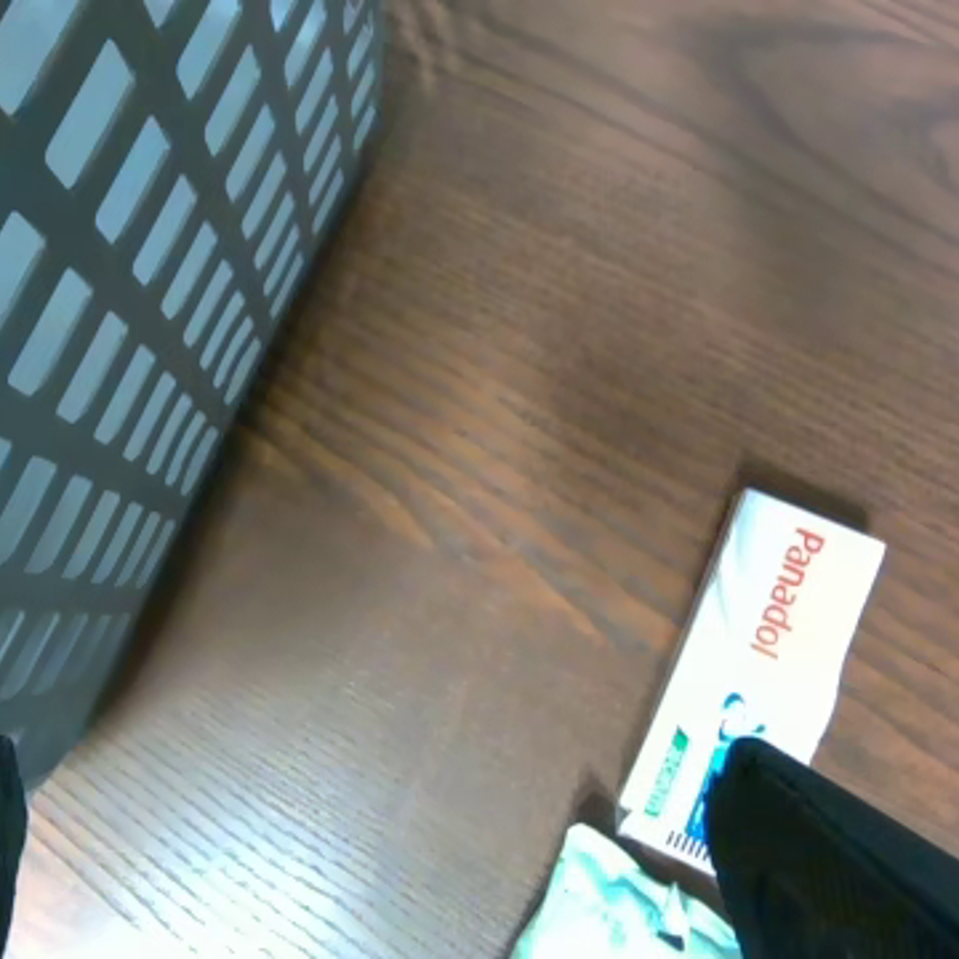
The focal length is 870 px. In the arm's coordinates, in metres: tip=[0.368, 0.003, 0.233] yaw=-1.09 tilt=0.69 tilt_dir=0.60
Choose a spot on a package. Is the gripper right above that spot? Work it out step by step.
Package: pixel (752, 688)
Where the gripper would land: (417, 714)
Gap right in the image: about 0.115 m
Gap up in the image: about 0.011 m
Image right, in the arm's axes = (cos(yaw), sin(yaw)) = (cos(-1.09), sin(-1.09)) = (0.462, -0.887)
Image up, in the arm's axes = (-sin(yaw), cos(yaw)) = (0.887, 0.462)
Move = gap right * image right + gap up * image up = 0.115 * (0.462, -0.887) + 0.011 * (0.887, 0.462) = (0.063, -0.097) m
New position = tip + move = (0.368, 0.003) + (0.063, -0.097) = (0.431, -0.094) m
Length of the move = sqrt(0.063^2 + (-0.097)^2) = 0.116 m
Lined up (within 0.02 m)? 0.116 >= 0.02, so no
